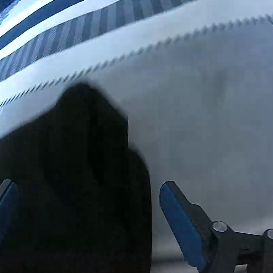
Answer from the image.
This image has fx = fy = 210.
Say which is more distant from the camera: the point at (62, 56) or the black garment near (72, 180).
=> The point at (62, 56).
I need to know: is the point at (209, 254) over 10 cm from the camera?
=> No.
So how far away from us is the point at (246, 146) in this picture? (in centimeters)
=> 18.5 cm.
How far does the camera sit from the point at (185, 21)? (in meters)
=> 0.264 m.
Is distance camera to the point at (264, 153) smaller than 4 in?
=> No.
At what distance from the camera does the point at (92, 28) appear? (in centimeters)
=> 32.9 cm.
